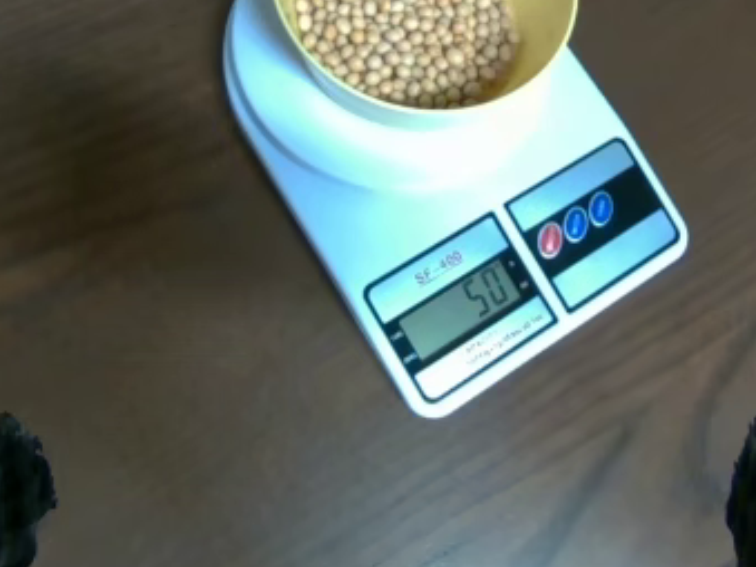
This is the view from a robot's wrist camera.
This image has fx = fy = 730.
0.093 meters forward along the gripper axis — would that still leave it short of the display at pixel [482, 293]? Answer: yes
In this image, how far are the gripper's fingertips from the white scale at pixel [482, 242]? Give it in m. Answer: around 0.221 meters
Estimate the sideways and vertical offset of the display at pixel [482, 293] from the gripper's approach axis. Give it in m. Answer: 0.037 meters right, then 0.094 meters down
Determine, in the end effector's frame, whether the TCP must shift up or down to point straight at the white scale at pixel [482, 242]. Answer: down
